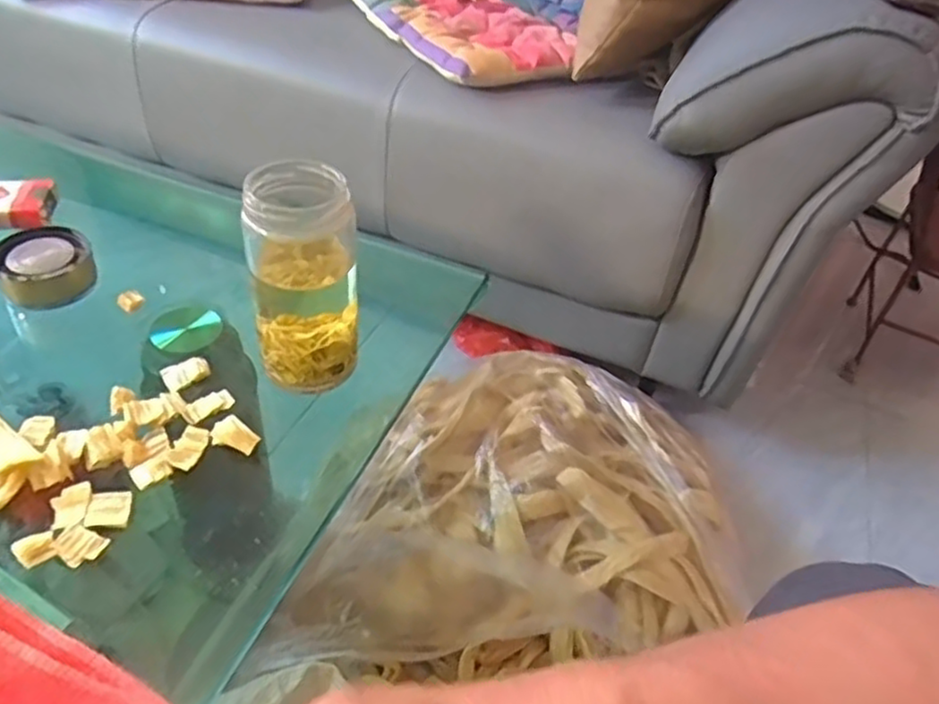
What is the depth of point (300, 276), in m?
0.438
